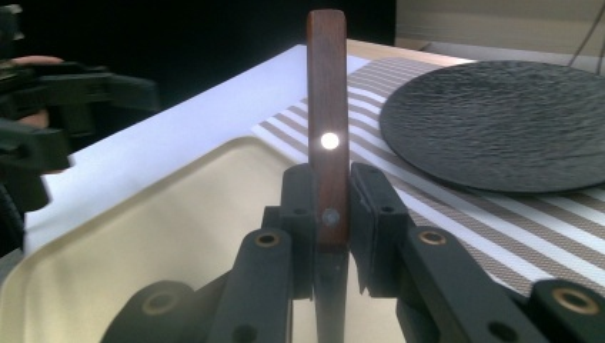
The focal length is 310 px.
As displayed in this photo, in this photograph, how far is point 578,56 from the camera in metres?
1.082

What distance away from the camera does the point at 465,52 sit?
133.6cm

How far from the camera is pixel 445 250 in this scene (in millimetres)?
64

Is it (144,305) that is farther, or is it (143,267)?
(143,267)

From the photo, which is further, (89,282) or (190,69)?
(190,69)

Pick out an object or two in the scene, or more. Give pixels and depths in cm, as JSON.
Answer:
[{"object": "fork", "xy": [326, 143], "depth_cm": 9.1}]

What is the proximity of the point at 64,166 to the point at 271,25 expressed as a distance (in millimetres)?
839

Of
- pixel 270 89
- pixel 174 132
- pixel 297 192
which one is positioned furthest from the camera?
pixel 270 89

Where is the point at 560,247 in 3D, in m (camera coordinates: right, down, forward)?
(0.165, 0.049, 0.197)

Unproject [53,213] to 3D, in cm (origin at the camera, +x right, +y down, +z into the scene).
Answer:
(-28.5, 4.9, 35.3)

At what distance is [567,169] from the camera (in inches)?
8.80

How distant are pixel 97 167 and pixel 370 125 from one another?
359 millimetres

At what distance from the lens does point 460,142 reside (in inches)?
11.06

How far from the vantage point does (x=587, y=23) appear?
40.54 inches

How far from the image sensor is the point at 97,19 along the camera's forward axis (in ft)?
2.105

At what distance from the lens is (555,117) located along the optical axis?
275 millimetres

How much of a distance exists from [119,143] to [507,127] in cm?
49.1

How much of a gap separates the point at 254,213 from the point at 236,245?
0.034m
